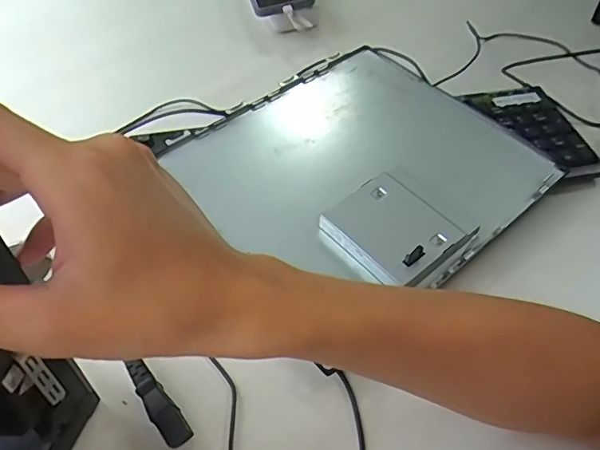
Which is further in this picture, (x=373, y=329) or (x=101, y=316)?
(x=373, y=329)

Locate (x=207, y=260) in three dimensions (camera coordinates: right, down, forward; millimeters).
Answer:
(-38, 15, 213)

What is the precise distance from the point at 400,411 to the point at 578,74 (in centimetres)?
41.8

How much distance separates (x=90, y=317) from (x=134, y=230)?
3.5cm

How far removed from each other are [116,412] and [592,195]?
44.8 cm

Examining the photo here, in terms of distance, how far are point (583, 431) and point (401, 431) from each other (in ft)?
0.332

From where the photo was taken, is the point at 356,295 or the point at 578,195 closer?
the point at 356,295

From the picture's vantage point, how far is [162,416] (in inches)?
13.14

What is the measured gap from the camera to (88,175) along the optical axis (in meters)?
0.183

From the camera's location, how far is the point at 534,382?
10.55 inches

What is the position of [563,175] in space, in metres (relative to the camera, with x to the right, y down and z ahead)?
(0.243, -0.045, 0.476)

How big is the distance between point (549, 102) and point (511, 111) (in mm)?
56

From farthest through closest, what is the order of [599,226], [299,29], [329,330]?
[299,29] → [599,226] → [329,330]

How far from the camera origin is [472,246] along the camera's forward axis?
412 mm

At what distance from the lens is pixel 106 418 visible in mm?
351

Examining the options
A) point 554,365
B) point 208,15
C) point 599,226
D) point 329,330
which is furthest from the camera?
point 208,15

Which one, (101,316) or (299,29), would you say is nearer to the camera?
(101,316)

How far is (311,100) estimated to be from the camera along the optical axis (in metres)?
0.537

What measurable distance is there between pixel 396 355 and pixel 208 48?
1.839 ft

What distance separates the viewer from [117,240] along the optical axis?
18.7 cm

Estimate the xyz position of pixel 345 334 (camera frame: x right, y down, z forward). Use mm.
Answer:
(20, 49, 231)

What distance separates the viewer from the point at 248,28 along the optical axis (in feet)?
2.309

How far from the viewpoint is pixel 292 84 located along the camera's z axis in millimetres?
556
